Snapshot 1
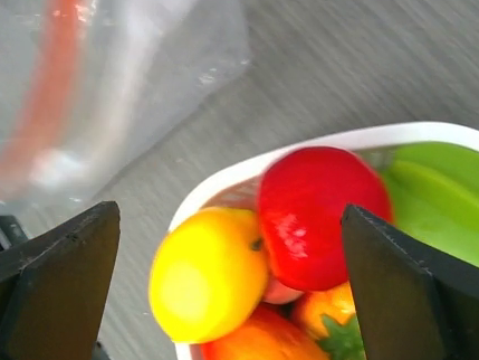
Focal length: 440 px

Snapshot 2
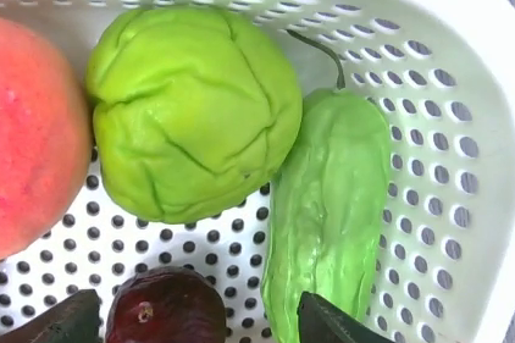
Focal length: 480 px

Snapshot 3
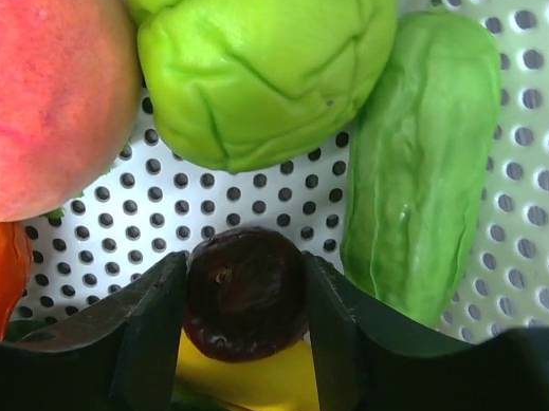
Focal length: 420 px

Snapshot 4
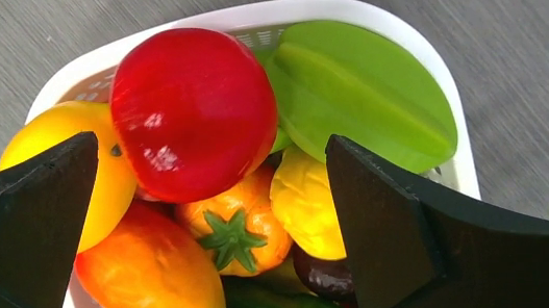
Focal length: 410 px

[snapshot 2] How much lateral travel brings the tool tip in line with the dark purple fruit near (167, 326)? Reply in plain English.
0.012 m to the left or so.
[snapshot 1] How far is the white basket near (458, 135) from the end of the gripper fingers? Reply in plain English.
It measures 0.162 m.
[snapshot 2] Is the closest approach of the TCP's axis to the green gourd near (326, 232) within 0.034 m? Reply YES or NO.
NO
